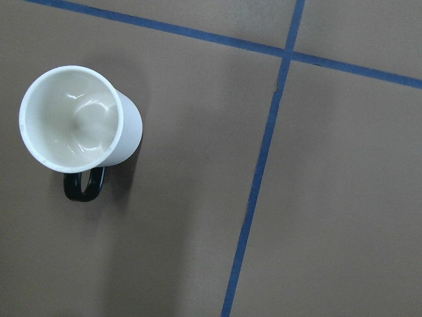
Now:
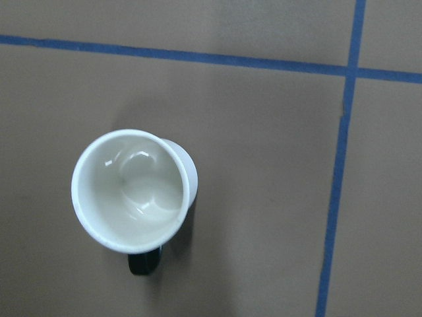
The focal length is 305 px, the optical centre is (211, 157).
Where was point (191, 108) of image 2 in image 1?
[145, 68]
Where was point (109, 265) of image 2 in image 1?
[53, 203]
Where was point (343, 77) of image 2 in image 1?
[280, 58]
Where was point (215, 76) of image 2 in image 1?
[170, 43]
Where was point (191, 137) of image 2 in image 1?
[142, 93]
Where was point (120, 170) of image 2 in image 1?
[75, 114]
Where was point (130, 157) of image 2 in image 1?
[86, 104]
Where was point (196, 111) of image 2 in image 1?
[149, 72]
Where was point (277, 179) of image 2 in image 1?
[213, 140]
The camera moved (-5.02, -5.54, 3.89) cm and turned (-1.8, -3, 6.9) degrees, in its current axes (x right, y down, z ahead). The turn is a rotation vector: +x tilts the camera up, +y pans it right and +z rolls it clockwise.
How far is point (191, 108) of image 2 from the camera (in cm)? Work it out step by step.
Same point in image 1: (145, 68)
Lens distortion: small
Corrected for the turn = (145, 68) rotated by (1.8, 3, -6.9) degrees = (150, 66)
Parallax in y = 66 - 108 = -42 px
Pixels from centre = 66 - 157 = -91 px
Depth = (focal length * move down - pixels from centre * move ahead) / parallax = (305 * (-5.54) - (-91) * 3.89) / (-42) = (-1689.7 - (-353.99)) / (-42) = -1335.71 / (-42) = 31.8 cm
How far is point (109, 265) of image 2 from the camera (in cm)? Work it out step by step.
Same point in image 1: (53, 203)
Lens distortion: small
Corrected for the turn = (53, 203) rotated by (1.8, 3, -6.9) degrees = (79, 209)
Parallax in y = 209 - 265 = -56 px
Pixels from centre = 209 - 157 = 52 px
Depth = (focal length * move down - pixels from centre * move ahead) / parallax = (305 * (-5.54) - 52 * 3.89) / (-56) = (-1689.7 - 202.28) / (-56) = -1891.98 / (-56) = 33.8 cm
